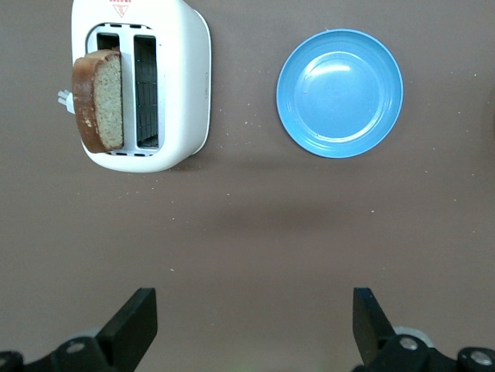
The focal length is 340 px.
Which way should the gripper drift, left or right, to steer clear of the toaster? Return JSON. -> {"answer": "right"}
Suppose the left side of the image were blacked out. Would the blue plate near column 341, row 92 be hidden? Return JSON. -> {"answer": "no"}
